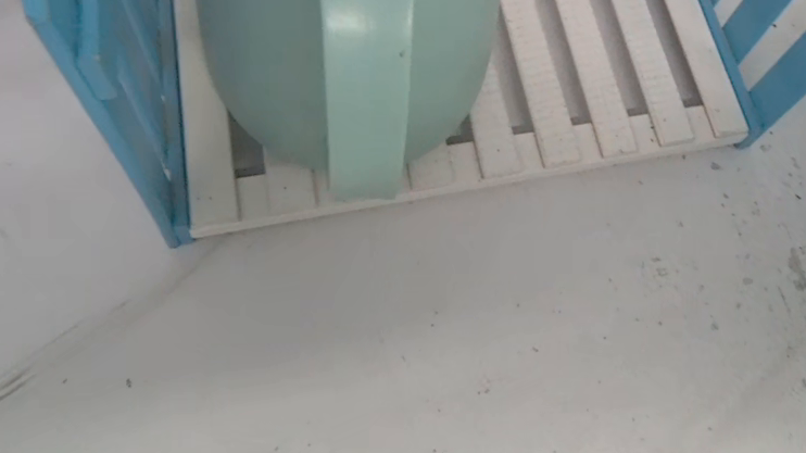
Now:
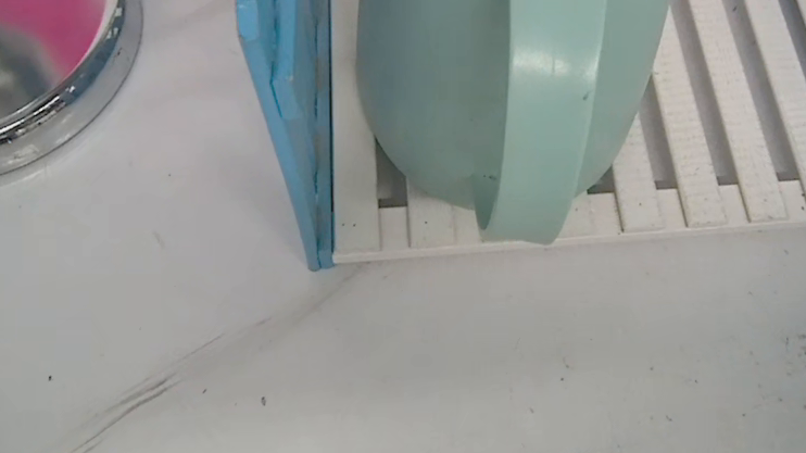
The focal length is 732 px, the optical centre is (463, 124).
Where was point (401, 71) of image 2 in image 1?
[235, 39]
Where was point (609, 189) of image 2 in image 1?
[468, 138]
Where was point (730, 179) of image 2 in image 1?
[583, 119]
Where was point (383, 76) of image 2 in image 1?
[221, 45]
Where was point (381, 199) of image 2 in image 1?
[238, 169]
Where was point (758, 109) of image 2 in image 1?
[609, 48]
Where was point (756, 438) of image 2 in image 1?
[615, 357]
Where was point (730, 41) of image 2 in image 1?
out of view
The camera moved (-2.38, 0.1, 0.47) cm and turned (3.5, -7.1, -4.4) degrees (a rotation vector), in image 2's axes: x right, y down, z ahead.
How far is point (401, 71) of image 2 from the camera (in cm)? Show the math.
Match in image 1: (235, 39)
Lens distortion: small
Without the rotation = (235, 39) rotated by (-3.5, 7.1, 4.4) degrees = (337, 73)
Parallax in x = 337 − 401 = -64 px
Pixels from centre = 337 − 463 = -126 px
Depth = (focal length × move right − pixels from centre × move ahead) ÷ parallax = (732 × (-2.38) − (-126) × 0.47) ÷ (-64) = (-1742.16 − (-59.22)) ÷ (-64) = -1682.94 ÷ (-64) = 26.3 cm
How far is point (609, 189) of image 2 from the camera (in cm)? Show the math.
Match in image 1: (468, 138)
Lens distortion: small
Without the rotation = (468, 138) rotated by (-3.5, 7.1, 4.4) degrees = (557, 187)
Parallax in x = 557 − 609 = -52 px
Pixels from centre = 557 − 463 = 94 px
Depth = (focal length × move right − pixels from centre × move ahead) ÷ parallax = (732 × (-2.38) − 94 × 0.47) ÷ (-52) = (-1742.16 − 44.18) ÷ (-52) = -1786.34 ÷ (-52) = 34.4 cm
